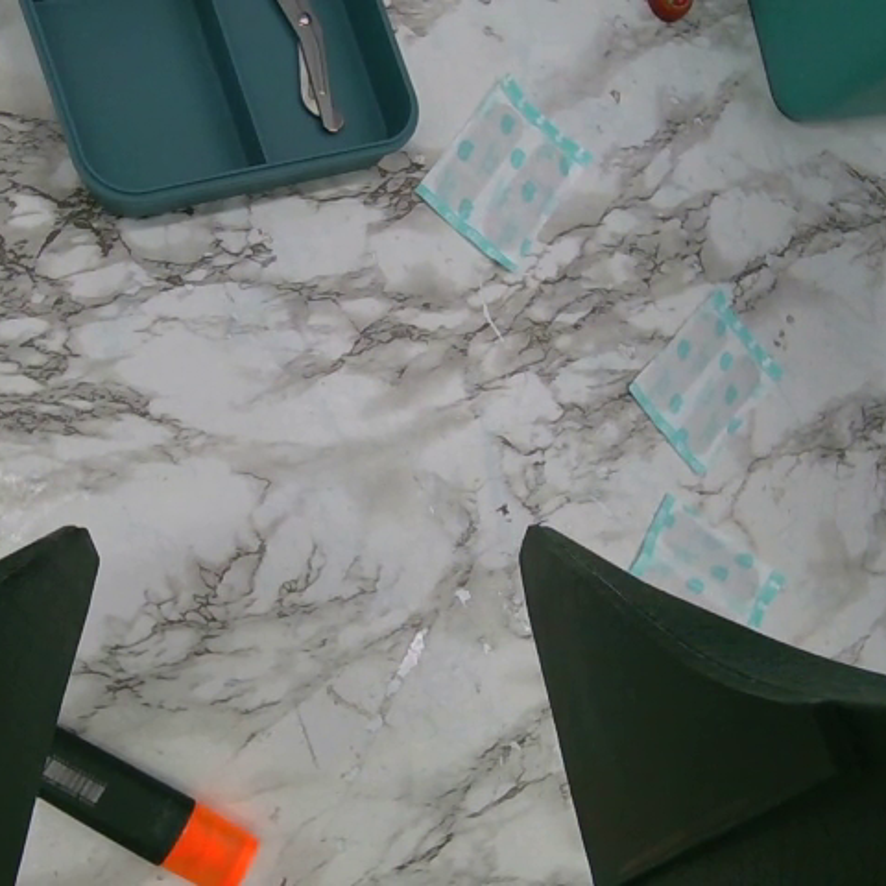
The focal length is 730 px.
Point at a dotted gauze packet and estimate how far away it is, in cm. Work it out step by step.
Pixel: (495, 185)
Opposite edges: (458, 136), (554, 208)
Span in the image = sqrt((554 - 458)^2 + (208 - 136)^2) = 120 px
Actual span ≈ 6.3 cm
Depth = focal length * actual span / span in the image = 730 * 6.3 / 120 = 38.3 cm
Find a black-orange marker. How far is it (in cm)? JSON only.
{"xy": [146, 816], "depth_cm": 28.1}
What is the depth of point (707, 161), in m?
0.419
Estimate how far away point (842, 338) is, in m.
0.437
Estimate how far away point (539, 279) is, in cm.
37.7
